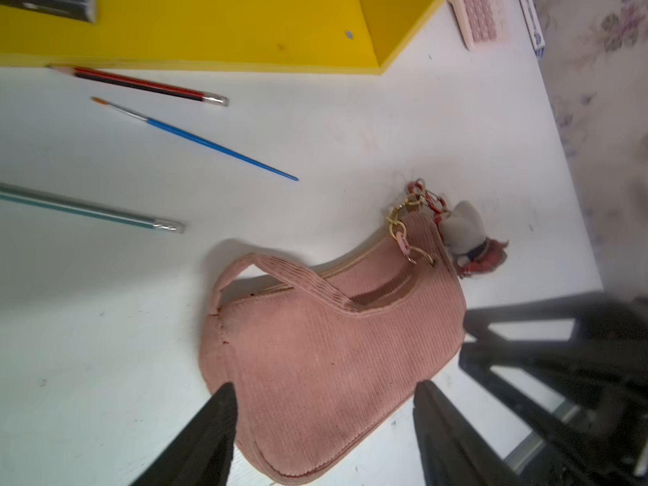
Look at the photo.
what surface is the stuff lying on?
It's all on a white tabletop.
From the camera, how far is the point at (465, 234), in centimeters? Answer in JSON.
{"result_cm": 30.6}
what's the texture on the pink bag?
ribbed, like corduroy
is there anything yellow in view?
Yes, there's a yellow box-like object at the top.
